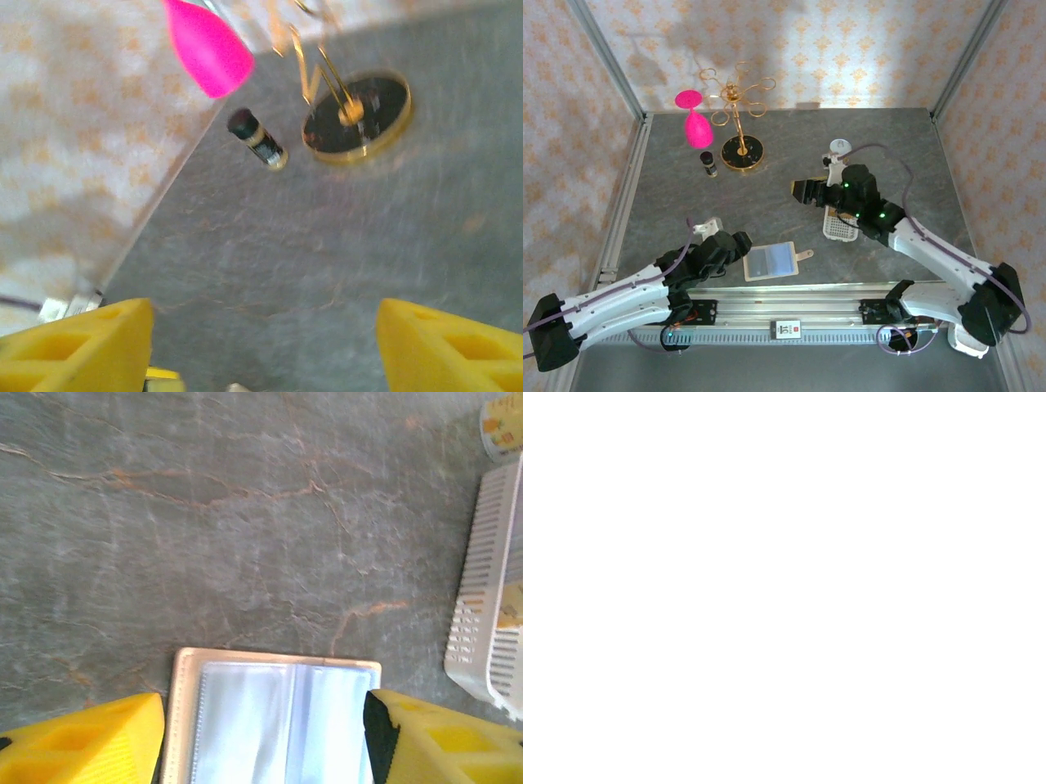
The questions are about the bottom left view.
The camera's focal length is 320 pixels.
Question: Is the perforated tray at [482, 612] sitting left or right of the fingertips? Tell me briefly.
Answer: That's right.

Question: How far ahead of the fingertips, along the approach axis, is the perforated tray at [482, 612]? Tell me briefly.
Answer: I'd say 185 mm.

